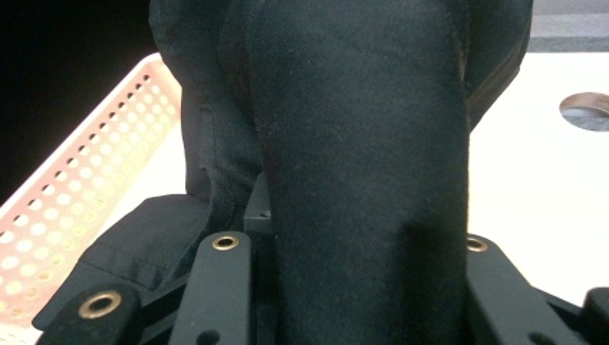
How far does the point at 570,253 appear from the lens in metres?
0.206

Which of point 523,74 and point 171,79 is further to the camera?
point 171,79

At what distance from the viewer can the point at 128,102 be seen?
326mm

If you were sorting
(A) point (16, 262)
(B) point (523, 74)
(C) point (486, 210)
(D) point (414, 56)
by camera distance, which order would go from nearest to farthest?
(D) point (414, 56)
(C) point (486, 210)
(A) point (16, 262)
(B) point (523, 74)

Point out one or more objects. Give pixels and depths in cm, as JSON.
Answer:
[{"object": "black cloth", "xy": [359, 144], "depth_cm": 5.7}]

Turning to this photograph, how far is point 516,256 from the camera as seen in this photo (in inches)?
8.38

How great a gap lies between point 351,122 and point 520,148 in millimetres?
268

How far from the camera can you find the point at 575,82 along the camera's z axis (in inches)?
11.33

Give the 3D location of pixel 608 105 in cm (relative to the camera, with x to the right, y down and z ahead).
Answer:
(26.0, -5.7, 26.6)

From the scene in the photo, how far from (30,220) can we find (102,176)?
0.067 meters

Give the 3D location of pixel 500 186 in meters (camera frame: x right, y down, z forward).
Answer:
(0.156, 0.011, 0.246)

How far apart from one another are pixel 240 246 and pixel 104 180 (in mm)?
299

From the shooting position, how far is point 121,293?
0.061 meters

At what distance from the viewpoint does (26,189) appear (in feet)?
0.852

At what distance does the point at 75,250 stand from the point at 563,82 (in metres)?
0.492

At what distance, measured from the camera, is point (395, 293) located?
0.057m

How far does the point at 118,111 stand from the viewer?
31.8cm

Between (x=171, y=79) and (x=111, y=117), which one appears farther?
(x=171, y=79)
